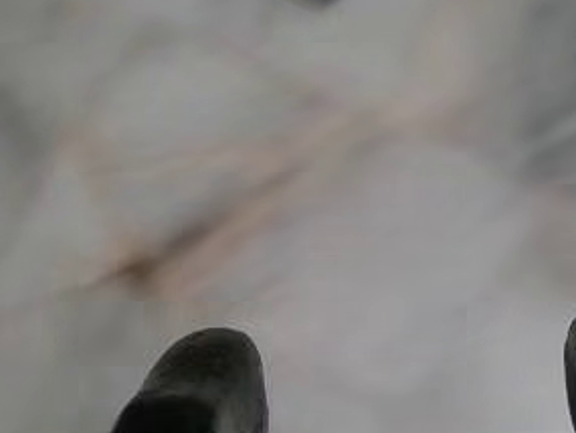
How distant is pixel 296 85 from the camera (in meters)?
0.811

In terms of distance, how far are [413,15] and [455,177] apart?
17.2 centimetres

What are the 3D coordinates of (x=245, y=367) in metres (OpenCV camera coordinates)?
(-0.005, 0.018, 0.095)

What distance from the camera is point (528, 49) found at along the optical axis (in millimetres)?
801

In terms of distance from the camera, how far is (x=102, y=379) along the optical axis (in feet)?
2.450

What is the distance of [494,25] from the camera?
2.656 ft

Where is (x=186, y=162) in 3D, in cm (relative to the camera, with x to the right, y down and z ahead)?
(-9.6, -5.0, 80.1)

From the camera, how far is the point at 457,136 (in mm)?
785

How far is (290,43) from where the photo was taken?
82.4 centimetres

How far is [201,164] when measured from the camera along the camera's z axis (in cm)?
79.9

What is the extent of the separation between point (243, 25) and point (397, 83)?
166mm

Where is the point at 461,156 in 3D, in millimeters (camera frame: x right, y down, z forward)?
(167, -56, 780)

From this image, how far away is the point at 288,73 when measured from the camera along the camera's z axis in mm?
816

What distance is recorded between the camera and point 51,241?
79.9 cm
